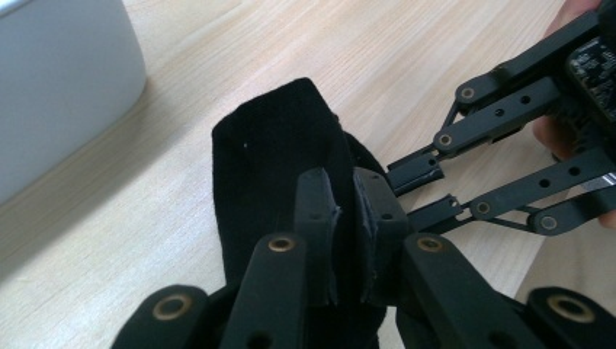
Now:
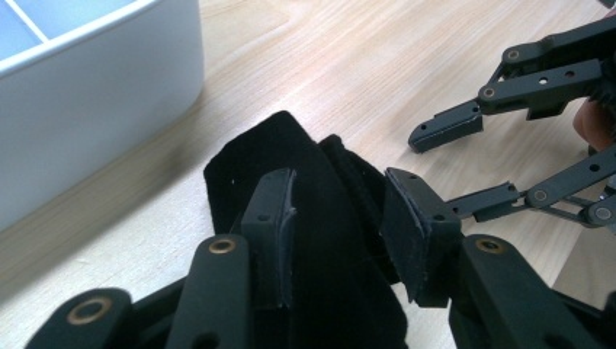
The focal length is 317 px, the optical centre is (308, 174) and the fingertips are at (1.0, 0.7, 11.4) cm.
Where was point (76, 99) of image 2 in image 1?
out of view
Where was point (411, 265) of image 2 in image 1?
[365, 264]
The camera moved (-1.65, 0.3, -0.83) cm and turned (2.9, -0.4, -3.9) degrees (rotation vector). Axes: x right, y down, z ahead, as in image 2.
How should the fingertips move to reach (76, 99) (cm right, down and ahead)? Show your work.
Match in image 1: out of view, so can't triangulate
Depth ~ 10.3 cm
Right of the camera = (x - centre x) * depth / focal length = (76 - 308) * 10.3 / 317 = -7.5 cm
Down from the camera = (y - centre y) * depth / focal length = (99 - 174) * 10.3 / 317 = -2.4 cm
Offset = (right, down, depth) - fingertips = (-7.5, -2.4, 10.3) - (1.0, 0.7, 11.4) = (-8.5, -3.1, -1.1) cm
Between the fingers? no
